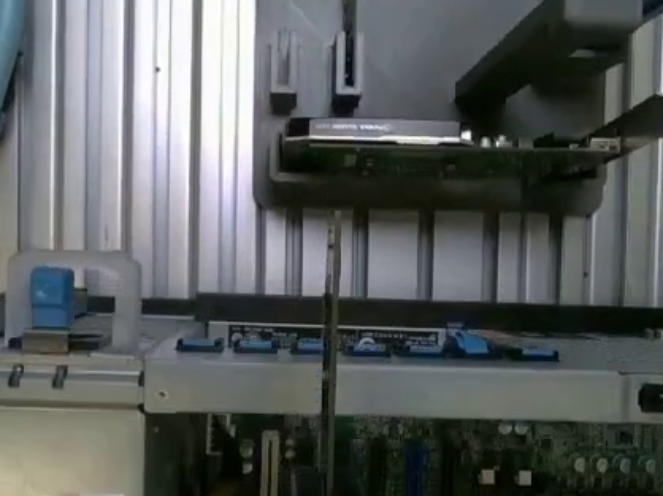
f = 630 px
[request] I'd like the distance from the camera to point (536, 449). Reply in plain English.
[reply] Looks like 362 mm.
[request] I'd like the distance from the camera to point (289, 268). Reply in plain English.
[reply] Looks like 371 mm.
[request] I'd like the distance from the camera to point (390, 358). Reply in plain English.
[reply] Looks like 222 mm.
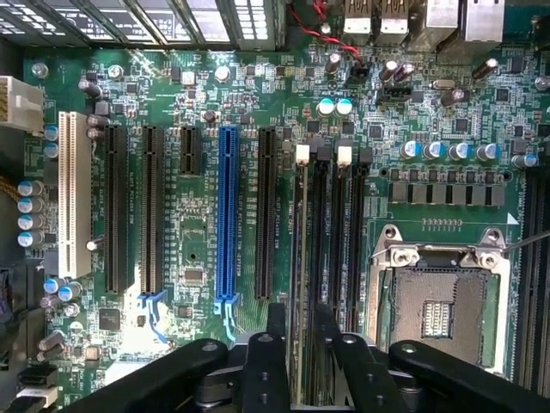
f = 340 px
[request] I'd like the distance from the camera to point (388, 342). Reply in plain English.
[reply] Looks like 185 mm.
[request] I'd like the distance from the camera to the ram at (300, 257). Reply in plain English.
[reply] Looks like 183 mm.
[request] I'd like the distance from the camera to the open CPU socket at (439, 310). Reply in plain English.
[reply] Looks like 183 mm.
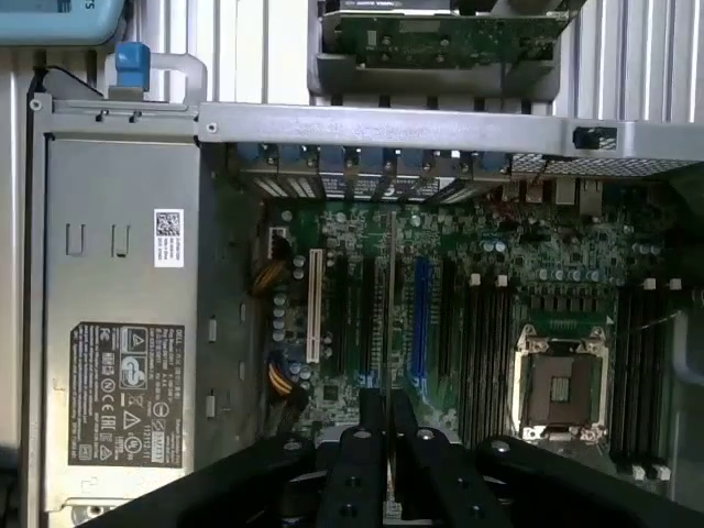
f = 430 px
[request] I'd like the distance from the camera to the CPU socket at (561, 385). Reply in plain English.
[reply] Looks like 343 mm.
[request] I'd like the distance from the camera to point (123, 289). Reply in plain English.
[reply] Looks like 188 mm.
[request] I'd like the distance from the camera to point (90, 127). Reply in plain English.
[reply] Looks like 183 mm.
